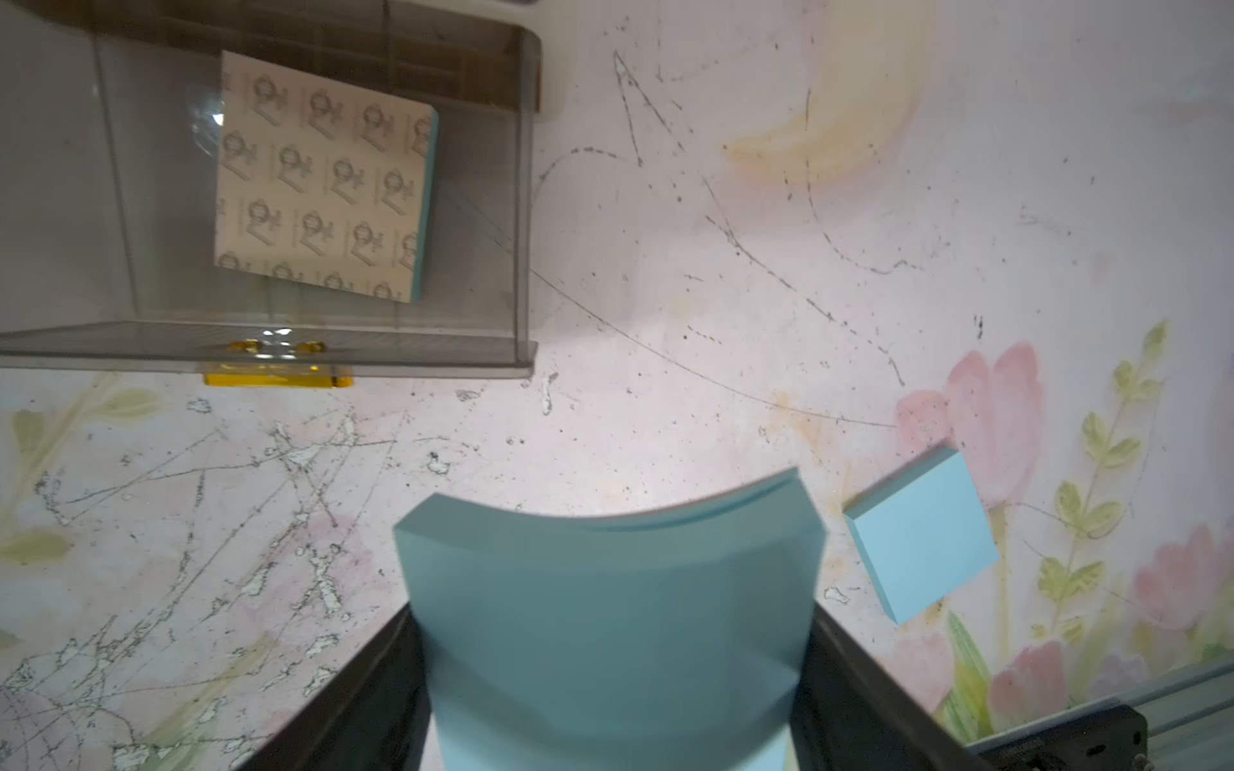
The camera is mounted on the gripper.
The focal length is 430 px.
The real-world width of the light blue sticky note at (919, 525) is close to 8.0 cm.
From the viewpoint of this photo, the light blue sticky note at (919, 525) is 26.0 cm away.
